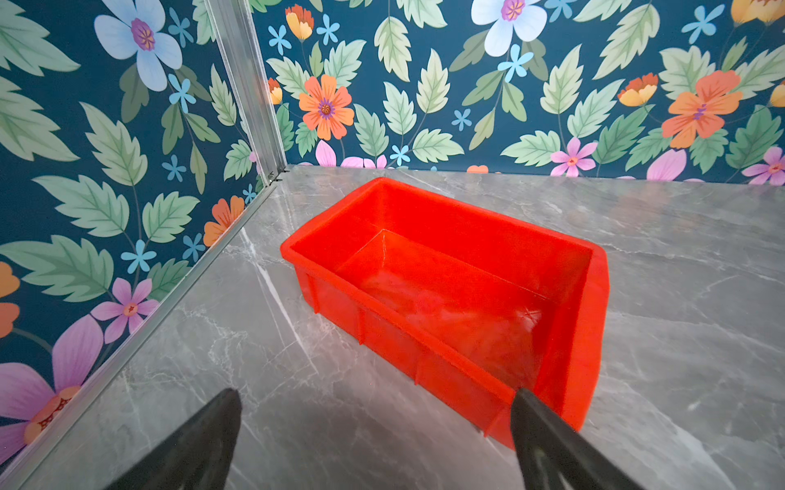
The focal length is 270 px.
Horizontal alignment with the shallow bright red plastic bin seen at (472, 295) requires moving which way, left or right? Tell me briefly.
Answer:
Right, that's it.
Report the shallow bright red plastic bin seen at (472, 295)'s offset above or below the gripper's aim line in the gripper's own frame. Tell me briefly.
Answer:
Move the gripper 54 millimeters down.
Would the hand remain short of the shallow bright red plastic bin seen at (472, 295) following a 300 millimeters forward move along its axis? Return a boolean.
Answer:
False
